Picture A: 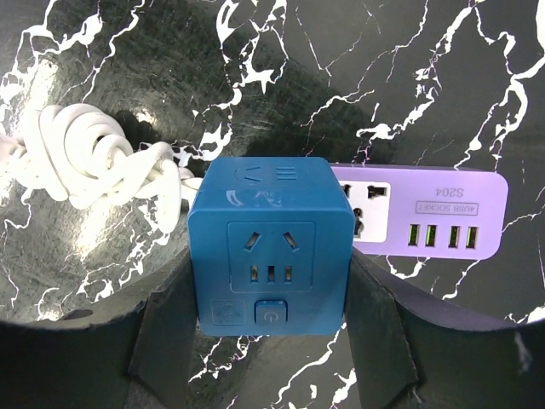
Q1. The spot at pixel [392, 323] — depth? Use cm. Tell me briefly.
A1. Around 8.2 cm.

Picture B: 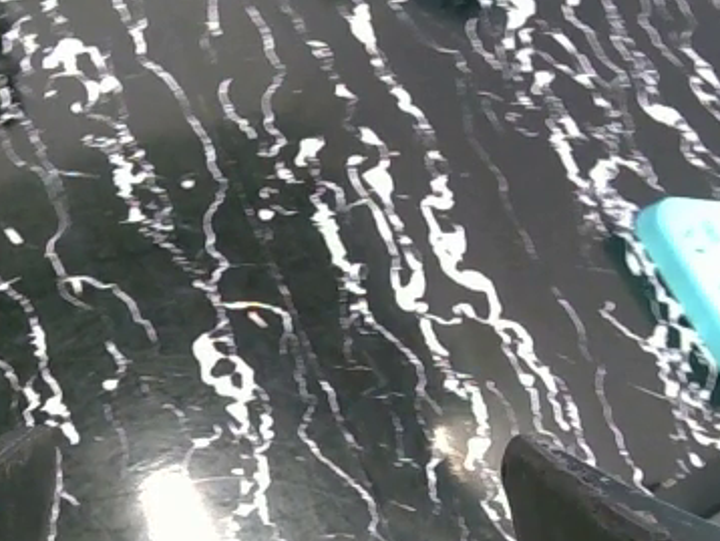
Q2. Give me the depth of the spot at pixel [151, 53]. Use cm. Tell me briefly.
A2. 47.4 cm or so.

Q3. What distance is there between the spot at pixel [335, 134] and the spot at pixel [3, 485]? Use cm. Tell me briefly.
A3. About 40.7 cm, straight-line.

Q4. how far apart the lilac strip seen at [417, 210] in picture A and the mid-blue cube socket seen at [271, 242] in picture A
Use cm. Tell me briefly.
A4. roughly 10.1 cm

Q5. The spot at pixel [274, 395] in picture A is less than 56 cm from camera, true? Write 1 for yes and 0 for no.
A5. 1

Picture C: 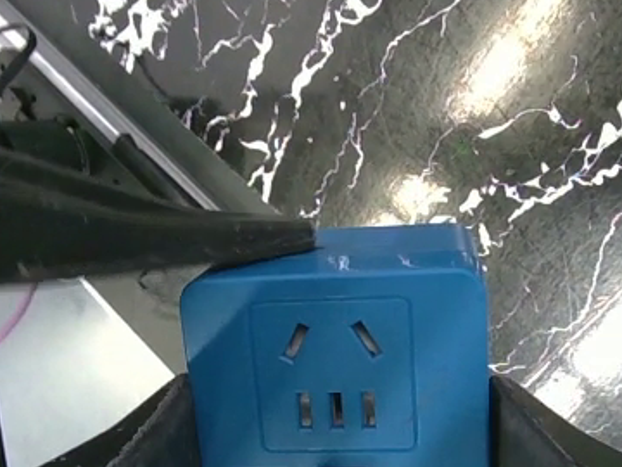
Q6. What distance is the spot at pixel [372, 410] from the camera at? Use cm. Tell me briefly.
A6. 12.4 cm.

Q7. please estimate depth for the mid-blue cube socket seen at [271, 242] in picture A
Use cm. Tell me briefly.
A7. Approximately 11.8 cm.

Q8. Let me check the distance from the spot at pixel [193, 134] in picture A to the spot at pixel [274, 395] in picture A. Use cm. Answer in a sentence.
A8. That's roughly 19.8 cm.

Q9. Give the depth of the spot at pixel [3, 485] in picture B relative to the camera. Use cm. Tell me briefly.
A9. Looks like 11.7 cm.

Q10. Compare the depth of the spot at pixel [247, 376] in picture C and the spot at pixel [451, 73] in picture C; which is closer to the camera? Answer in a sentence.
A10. It looks like the spot at pixel [247, 376] in picture C is nearer.

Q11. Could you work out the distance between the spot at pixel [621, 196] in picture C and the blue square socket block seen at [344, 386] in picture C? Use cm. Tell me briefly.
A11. 24.4 cm or so.

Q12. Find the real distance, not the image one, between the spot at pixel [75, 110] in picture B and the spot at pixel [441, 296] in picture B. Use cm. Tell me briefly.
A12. Looks like 24.4 cm.

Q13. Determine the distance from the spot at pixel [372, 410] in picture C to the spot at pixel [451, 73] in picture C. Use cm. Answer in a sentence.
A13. That's roughly 26.6 cm.

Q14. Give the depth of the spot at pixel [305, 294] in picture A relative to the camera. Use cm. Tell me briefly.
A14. Somewhere near 12.5 cm.

